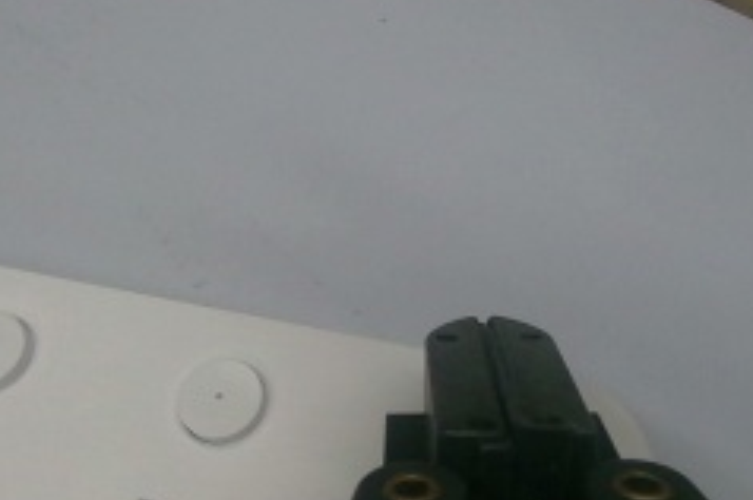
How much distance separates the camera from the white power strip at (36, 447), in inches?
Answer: ~4.3 inches
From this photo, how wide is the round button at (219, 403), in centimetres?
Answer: ~1.4 centimetres
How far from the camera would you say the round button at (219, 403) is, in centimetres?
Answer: ~11.2 centimetres
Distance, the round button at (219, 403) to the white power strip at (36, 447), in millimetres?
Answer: ~29 millimetres
